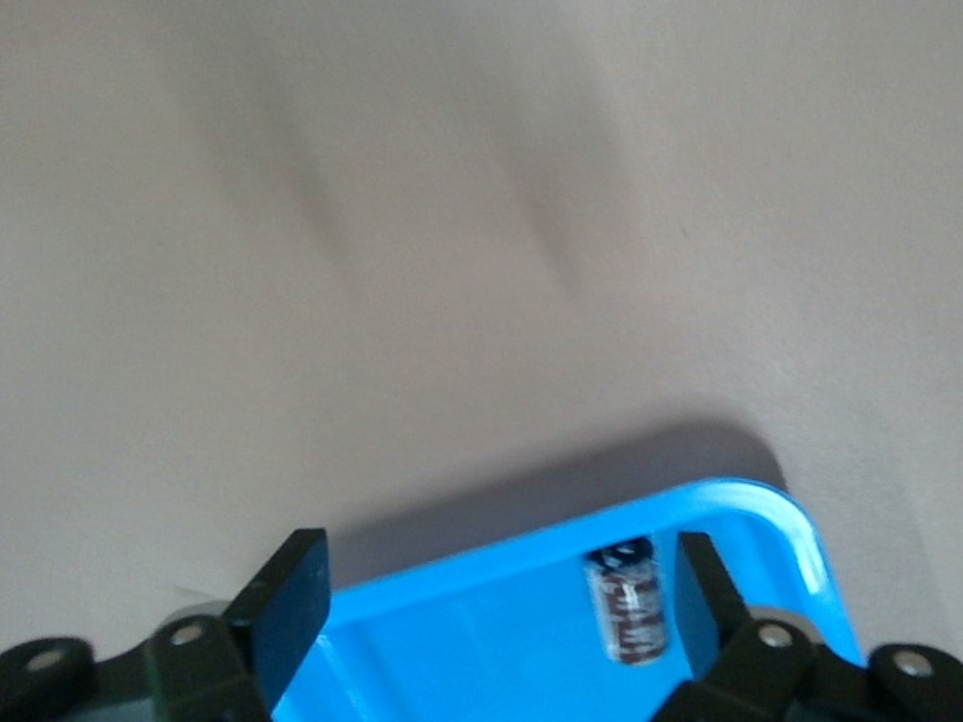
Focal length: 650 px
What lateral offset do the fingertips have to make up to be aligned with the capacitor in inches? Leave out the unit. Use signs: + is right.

+1.7

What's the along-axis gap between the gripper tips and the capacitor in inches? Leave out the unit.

3.7

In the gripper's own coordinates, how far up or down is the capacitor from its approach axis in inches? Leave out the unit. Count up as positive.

-2.3

